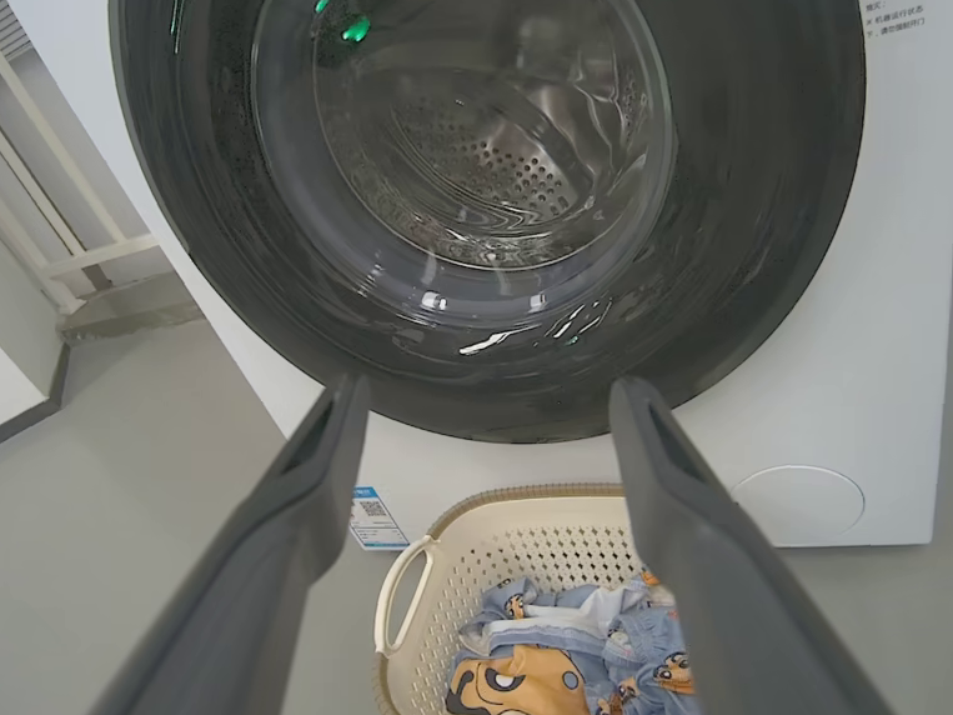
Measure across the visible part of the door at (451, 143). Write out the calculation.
Physical span ≈ 46.5 cm
Edges: (133, 143), (859, 143)
Span in the image = 859 - 133 = 726 px
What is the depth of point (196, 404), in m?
1.23
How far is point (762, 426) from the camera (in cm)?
48.0
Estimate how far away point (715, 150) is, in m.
0.35
